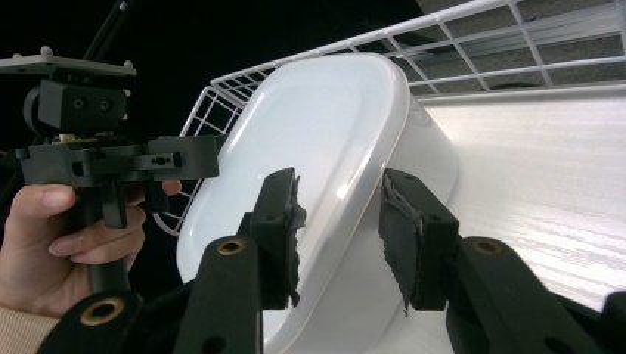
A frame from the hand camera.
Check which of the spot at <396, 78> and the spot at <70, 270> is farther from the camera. the spot at <70, 270>
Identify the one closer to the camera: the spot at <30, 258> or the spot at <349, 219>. the spot at <349, 219>
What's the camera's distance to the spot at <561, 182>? 0.227 m
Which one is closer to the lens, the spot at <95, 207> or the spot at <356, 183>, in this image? the spot at <356, 183>
